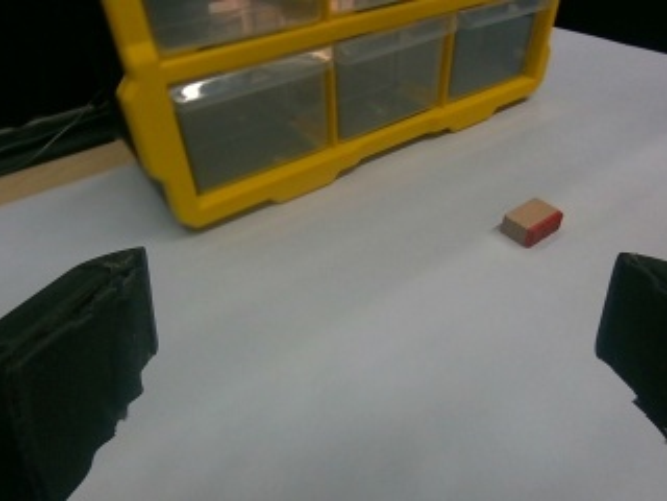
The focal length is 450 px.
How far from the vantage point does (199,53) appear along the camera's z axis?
271 mm

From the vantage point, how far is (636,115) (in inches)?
17.39

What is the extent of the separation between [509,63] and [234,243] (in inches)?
12.78

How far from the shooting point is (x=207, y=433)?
0.726 feet

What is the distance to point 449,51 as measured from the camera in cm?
38.5

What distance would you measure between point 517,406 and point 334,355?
97mm

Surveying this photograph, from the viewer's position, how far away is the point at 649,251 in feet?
0.983

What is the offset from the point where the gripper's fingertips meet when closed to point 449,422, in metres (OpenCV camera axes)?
(0.047, 0.076, 0.106)

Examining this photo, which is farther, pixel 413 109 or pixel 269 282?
pixel 413 109

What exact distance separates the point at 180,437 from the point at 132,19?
8.50 inches

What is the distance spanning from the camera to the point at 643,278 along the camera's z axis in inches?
3.03

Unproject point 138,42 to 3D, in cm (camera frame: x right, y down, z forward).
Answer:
(-10.5, -11.2, 24.3)

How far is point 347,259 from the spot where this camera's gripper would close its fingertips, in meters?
0.195

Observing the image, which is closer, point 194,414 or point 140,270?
point 140,270

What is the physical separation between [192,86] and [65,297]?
0.235 m

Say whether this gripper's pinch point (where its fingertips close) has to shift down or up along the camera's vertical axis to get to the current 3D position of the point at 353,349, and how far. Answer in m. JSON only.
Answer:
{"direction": "down", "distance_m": 0.048}

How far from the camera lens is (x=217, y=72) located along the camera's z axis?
277 mm

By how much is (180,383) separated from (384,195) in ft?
0.679

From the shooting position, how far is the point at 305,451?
0.212 m

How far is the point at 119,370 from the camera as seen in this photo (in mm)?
76

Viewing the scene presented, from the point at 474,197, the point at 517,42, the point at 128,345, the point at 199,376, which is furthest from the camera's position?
the point at 517,42

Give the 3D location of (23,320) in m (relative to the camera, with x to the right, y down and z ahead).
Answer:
(-0.043, 0.010, 0.063)

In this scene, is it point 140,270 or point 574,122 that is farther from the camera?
point 574,122

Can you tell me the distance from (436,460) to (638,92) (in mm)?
472

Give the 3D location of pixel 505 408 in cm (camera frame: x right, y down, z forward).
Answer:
(8.5, 7.8, 22.3)

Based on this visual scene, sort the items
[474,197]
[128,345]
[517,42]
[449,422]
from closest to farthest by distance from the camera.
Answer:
[128,345] < [449,422] < [474,197] < [517,42]

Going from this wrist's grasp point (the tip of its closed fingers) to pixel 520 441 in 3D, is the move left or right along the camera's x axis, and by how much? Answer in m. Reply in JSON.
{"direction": "right", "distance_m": 0.078}
